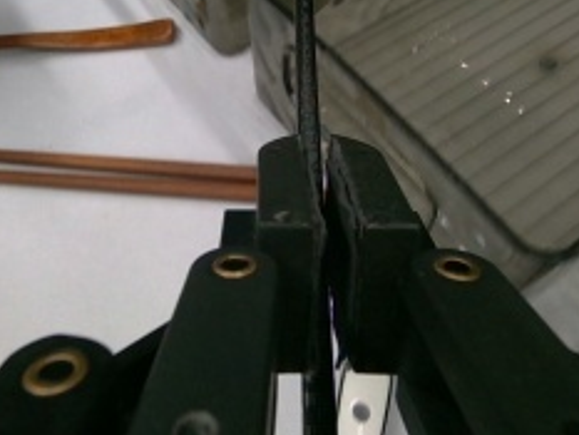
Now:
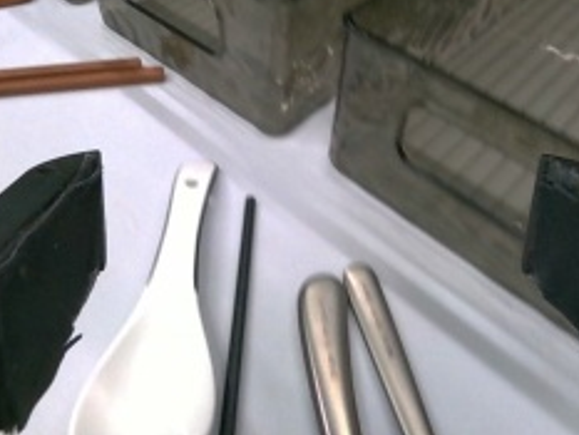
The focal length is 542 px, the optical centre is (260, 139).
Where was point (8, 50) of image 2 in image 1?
[145, 119]
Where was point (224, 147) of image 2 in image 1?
hidden
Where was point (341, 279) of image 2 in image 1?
out of view
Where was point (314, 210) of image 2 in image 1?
out of view
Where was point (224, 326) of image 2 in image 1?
out of view
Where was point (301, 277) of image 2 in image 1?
out of view
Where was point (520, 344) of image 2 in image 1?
out of view
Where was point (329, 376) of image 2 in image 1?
out of view
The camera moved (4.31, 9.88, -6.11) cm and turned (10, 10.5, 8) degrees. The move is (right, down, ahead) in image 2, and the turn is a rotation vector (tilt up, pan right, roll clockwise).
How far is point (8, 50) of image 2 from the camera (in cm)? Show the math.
Same point in image 1: (145, 119)
Lens distortion: small
With the camera's turn undone = (145, 119) rotated by (-10, -10.5, -8) degrees = (39, 240)
Shift in y = 240 - 50 = 190 px
Pixels from centre = 240 - 139 = 101 px
Depth = (focal length × move down - pixels from centre × move ahead) / shift = (542 × 9.88 - 101 × (-6.11)) / 190 = (5354.96 - (-617.11)) / 190 = 5972.07 / 190 = 31.4 cm
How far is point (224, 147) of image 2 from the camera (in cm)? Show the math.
Same point in image 1: hidden, so can't triangulate
Estimated depth ≈ 25.6 cm
